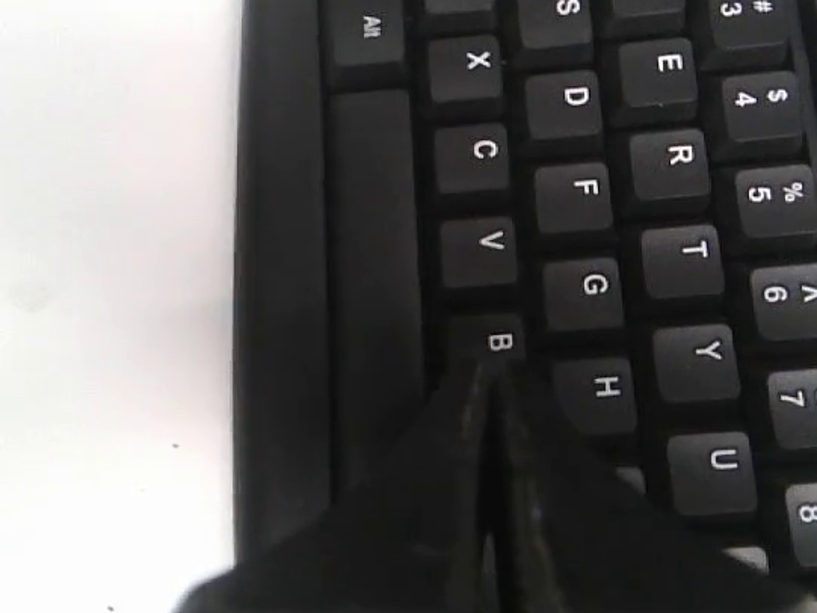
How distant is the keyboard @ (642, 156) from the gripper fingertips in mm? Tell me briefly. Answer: The fingertips are 64 mm from the keyboard.
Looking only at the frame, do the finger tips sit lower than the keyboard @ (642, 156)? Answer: Yes.
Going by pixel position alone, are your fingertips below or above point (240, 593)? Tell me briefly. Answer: In the image, the fingertips are above point (240, 593).
